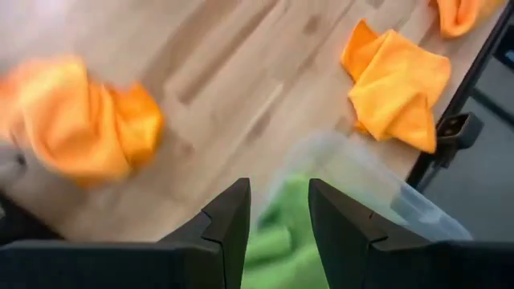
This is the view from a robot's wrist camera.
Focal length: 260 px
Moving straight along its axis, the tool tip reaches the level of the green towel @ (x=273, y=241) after 168 mm.
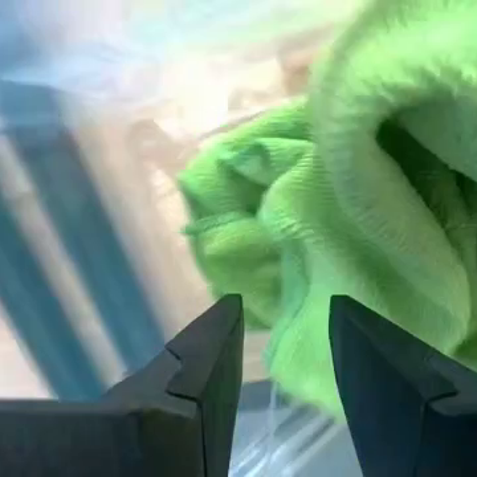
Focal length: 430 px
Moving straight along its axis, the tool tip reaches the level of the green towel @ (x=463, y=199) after 29 mm.
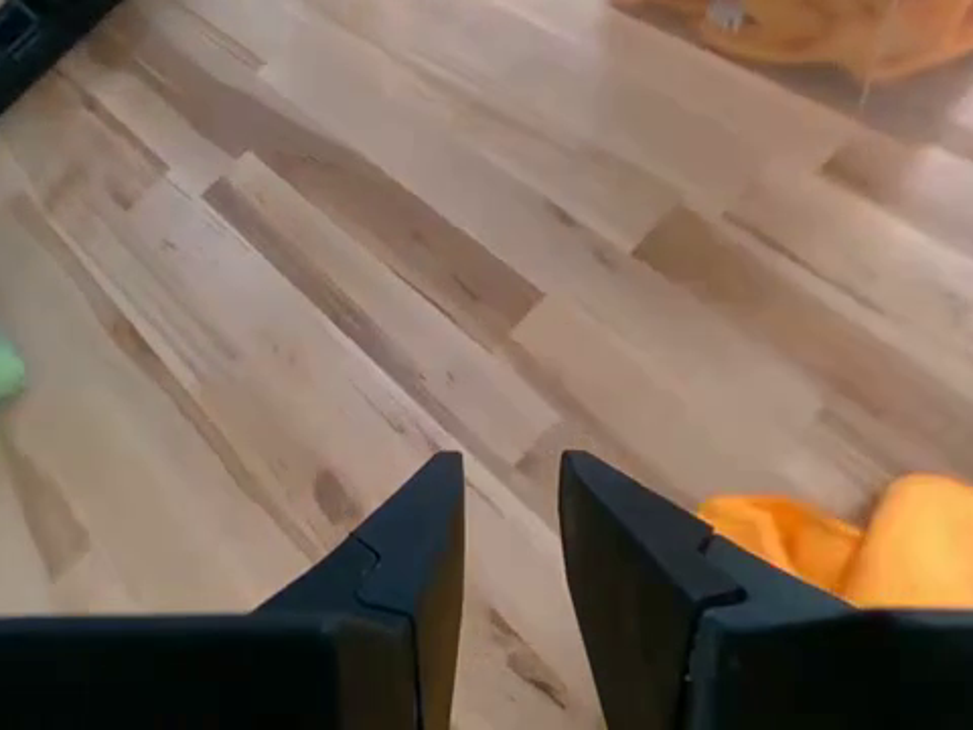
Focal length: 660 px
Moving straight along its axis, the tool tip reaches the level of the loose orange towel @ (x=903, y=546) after 108 mm.
